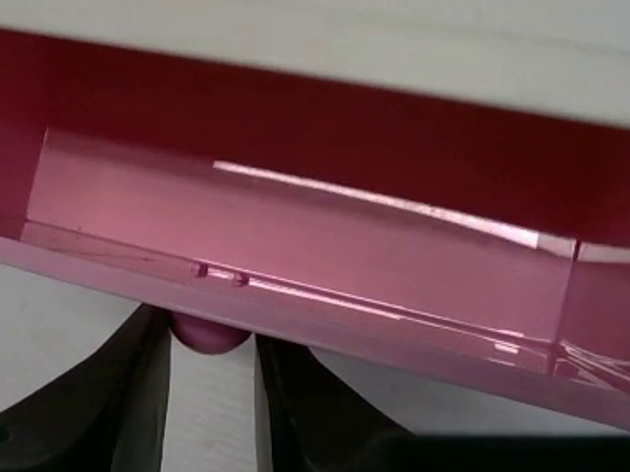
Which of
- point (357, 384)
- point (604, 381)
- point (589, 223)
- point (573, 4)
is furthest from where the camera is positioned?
point (357, 384)

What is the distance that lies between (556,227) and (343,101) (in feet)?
0.191

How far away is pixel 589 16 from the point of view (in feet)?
0.302

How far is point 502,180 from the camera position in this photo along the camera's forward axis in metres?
0.164

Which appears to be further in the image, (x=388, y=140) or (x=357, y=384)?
(x=357, y=384)

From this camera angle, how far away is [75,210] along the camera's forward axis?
18.3 cm

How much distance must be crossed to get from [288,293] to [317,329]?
0.069m

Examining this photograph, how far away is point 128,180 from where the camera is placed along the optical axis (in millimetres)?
181

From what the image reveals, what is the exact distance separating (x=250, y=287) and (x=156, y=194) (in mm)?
36

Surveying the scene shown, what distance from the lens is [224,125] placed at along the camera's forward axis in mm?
176

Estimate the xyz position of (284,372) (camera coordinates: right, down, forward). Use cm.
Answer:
(-0.5, 2.0, 10.2)

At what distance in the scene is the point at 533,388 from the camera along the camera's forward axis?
0.098m

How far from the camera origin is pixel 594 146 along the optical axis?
0.160 meters

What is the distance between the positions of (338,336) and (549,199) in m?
0.082

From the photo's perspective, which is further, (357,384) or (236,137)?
(357,384)

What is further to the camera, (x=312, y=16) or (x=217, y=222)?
(x=217, y=222)

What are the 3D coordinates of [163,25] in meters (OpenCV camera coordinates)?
(-0.023, -0.032, 0.102)

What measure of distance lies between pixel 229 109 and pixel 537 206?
79 millimetres

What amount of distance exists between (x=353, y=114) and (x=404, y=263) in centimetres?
3.9

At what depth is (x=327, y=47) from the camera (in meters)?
0.098

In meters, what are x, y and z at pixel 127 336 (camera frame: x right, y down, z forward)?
(-0.033, 0.018, 0.118)

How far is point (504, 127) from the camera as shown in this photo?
0.163 m

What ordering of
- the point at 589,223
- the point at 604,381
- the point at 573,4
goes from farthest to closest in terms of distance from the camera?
1. the point at 589,223
2. the point at 604,381
3. the point at 573,4
